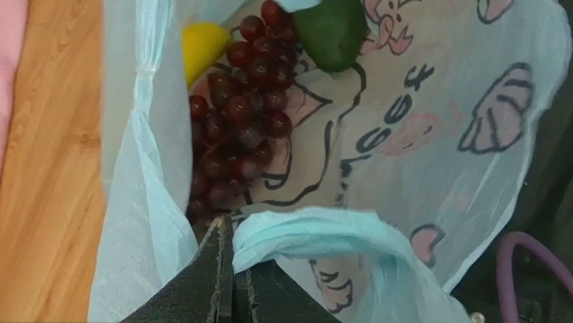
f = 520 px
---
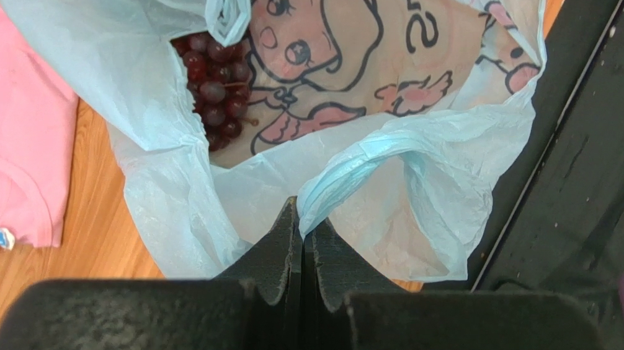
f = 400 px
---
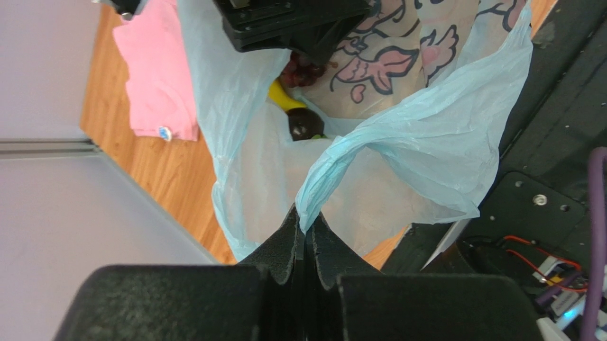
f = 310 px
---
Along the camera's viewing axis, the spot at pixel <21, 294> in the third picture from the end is 0.48 meters out.
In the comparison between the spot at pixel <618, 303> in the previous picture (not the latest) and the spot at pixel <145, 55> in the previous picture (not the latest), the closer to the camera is the spot at pixel <145, 55> in the previous picture (not the latest).
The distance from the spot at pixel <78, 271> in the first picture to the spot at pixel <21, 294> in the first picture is 0.07 meters.
